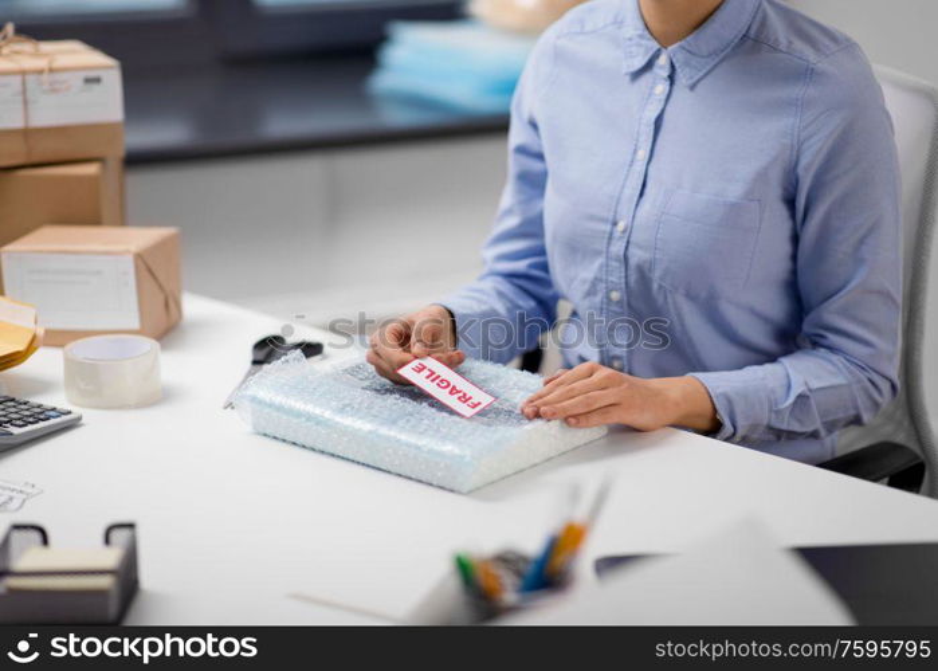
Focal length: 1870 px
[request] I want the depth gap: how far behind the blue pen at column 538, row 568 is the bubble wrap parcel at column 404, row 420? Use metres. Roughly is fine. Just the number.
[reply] 0.3
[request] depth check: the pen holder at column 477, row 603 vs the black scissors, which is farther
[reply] black scissors
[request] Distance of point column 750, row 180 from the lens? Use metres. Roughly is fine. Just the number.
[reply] 1.9
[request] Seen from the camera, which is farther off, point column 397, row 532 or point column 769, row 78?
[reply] point column 769, row 78
